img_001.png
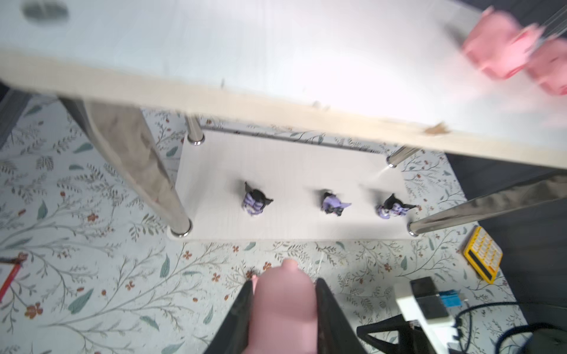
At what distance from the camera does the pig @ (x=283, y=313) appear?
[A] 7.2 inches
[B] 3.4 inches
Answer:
[B] 3.4 inches
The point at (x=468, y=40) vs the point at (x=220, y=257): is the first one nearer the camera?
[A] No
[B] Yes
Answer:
[B] Yes
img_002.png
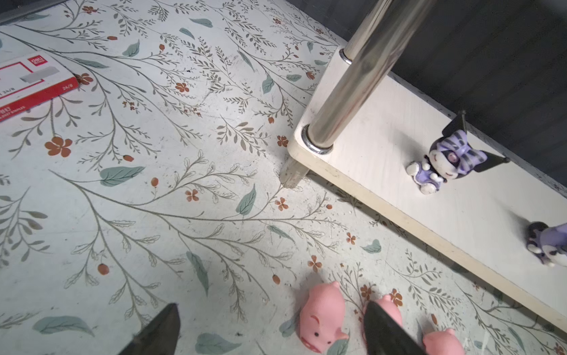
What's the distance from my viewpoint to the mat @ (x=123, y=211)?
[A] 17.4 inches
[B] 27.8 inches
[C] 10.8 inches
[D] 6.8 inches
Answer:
[D] 6.8 inches
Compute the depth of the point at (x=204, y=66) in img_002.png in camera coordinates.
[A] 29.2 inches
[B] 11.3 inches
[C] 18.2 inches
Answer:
[B] 11.3 inches
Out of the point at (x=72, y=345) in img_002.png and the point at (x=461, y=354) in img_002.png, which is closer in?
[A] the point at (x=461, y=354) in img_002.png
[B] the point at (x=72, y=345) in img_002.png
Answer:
[B] the point at (x=72, y=345) in img_002.png
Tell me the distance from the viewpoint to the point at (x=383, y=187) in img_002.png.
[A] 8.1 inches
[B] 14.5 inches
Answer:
[A] 8.1 inches
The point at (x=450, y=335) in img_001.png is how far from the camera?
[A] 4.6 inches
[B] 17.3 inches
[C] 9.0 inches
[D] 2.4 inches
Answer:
[C] 9.0 inches
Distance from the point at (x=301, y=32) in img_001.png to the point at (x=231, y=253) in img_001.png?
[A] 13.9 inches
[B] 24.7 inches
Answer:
[A] 13.9 inches
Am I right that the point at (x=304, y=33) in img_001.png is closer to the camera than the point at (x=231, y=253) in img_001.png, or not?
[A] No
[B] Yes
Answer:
[B] Yes
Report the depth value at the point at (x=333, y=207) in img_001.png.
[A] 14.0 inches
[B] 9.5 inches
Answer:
[A] 14.0 inches
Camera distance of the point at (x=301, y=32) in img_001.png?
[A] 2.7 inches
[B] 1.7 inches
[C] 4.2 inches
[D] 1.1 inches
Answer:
[C] 4.2 inches
